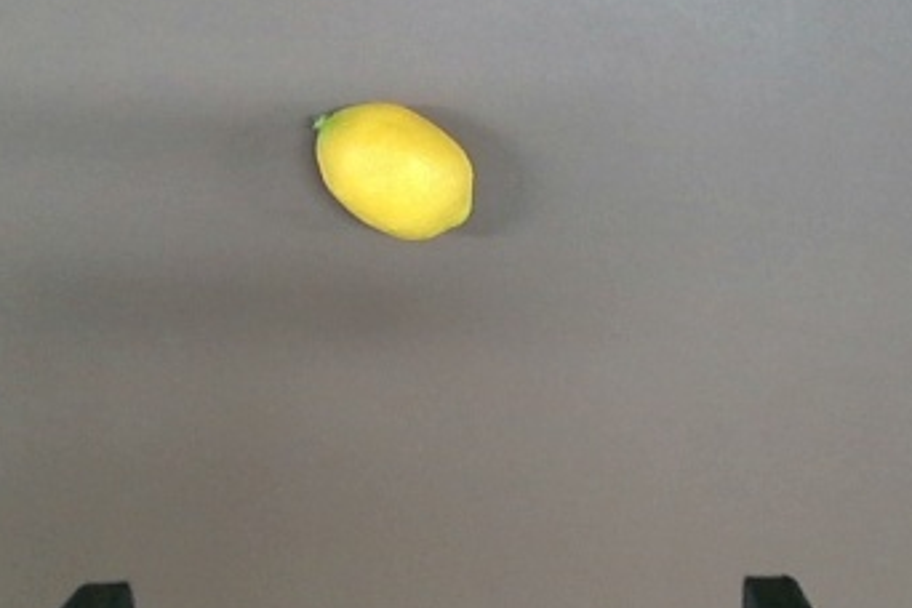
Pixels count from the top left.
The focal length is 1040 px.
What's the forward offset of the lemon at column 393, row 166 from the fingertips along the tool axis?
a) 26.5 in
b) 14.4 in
b
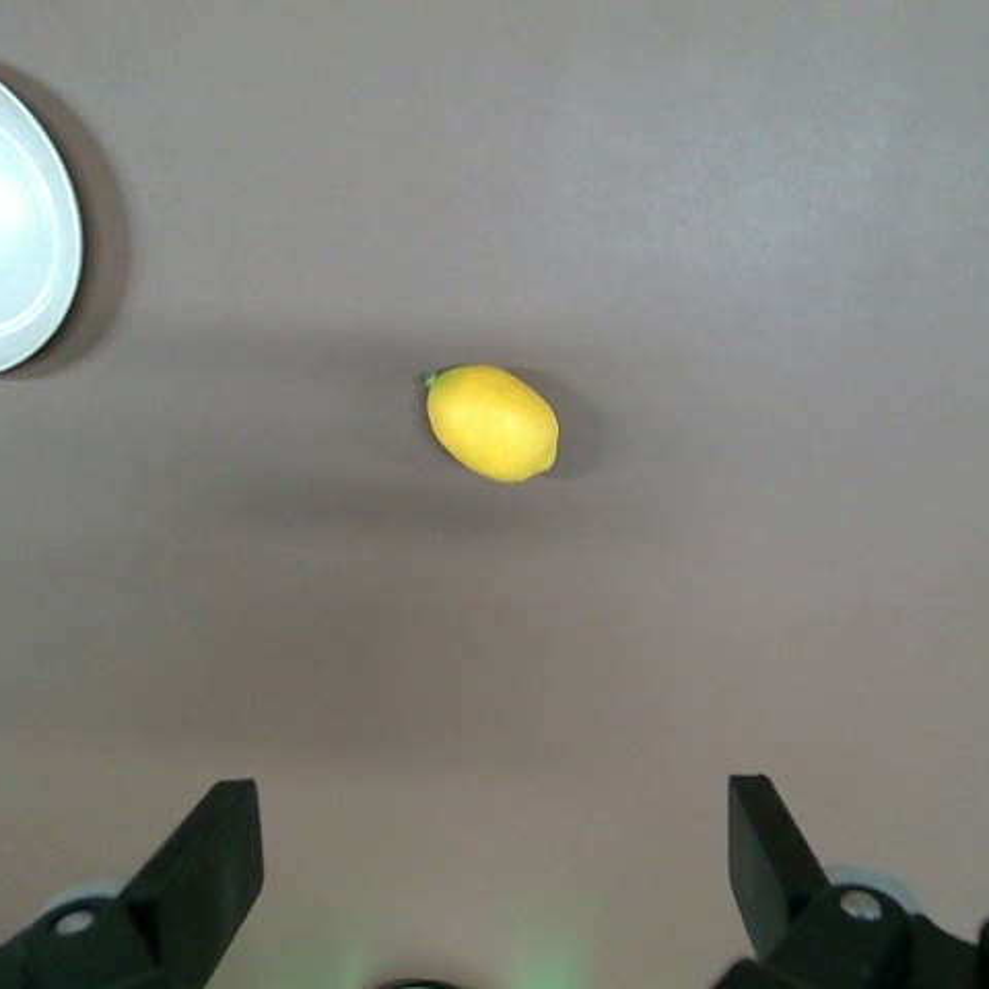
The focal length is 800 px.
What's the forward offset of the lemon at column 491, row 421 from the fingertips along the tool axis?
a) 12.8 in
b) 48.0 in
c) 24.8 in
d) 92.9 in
a
